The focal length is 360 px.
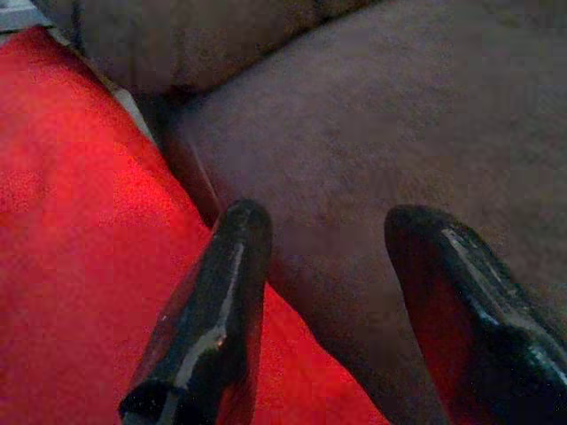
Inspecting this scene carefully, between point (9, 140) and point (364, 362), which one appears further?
point (9, 140)

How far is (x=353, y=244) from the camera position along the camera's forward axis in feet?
0.546

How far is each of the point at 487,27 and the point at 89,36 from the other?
236mm

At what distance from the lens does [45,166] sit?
0.173 meters

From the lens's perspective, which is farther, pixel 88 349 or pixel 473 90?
pixel 473 90

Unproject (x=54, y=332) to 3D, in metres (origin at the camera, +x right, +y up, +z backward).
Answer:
(-0.080, -0.043, -0.122)

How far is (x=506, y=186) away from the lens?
15.6 cm

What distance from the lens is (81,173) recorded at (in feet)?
0.553

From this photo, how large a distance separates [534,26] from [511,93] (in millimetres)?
63

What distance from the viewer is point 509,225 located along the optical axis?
14.7 cm

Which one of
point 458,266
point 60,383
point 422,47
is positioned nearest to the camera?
point 458,266

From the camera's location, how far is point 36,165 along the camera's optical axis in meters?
0.174

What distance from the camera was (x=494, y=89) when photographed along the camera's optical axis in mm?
186

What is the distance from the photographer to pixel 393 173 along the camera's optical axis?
17.4 cm

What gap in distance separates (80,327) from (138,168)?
82mm

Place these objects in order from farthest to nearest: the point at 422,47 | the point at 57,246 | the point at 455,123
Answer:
1. the point at 422,47
2. the point at 455,123
3. the point at 57,246

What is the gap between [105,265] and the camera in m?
0.137

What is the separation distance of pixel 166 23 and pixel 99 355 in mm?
183

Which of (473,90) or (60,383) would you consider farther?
(473,90)

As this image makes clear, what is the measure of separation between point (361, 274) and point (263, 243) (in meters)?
0.085

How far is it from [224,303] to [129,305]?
82 mm

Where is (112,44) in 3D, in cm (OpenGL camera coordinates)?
(-10.3, 9.5, -21.0)

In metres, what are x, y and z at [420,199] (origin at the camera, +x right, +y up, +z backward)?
(0.061, 0.003, -0.164)
